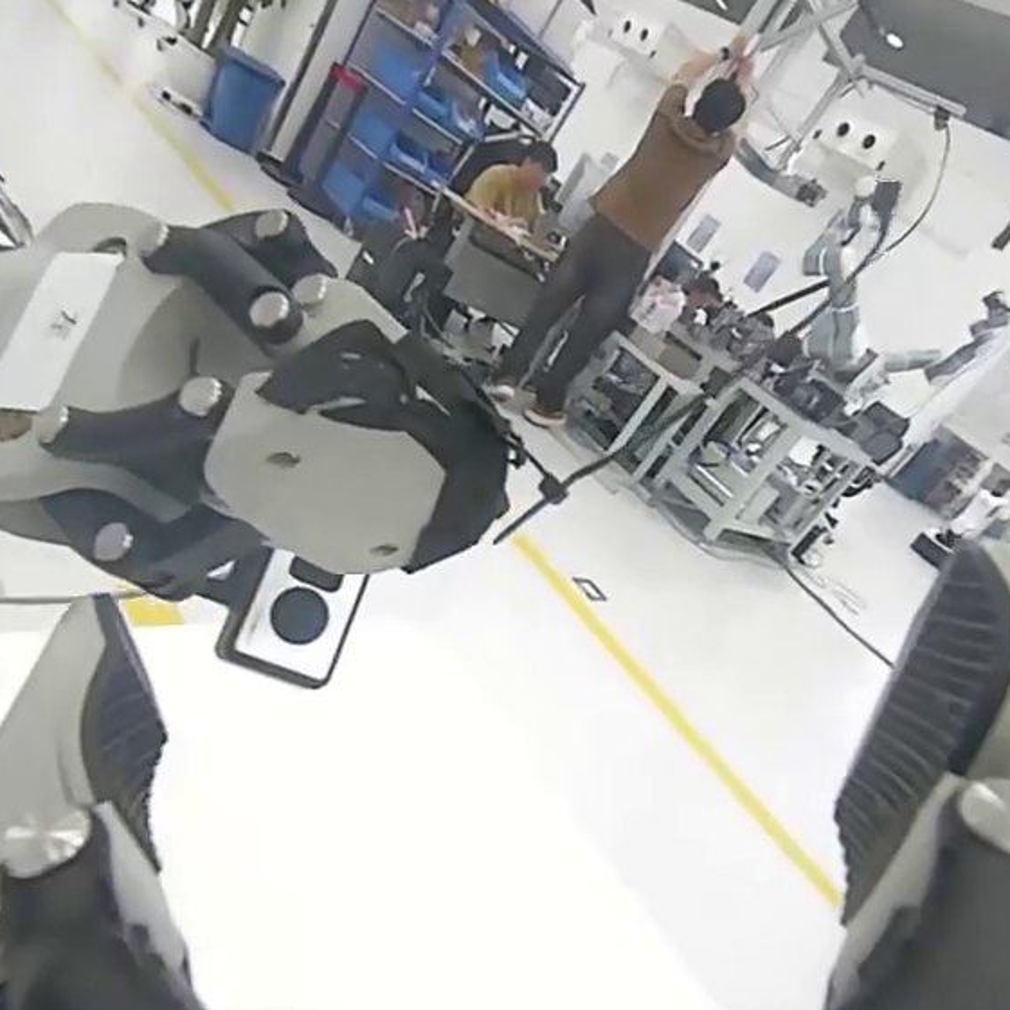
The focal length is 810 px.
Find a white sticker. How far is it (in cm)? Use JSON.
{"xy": [71, 288], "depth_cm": 17.3}
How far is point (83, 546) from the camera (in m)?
0.15
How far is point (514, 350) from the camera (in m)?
3.96
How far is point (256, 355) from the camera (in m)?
0.17
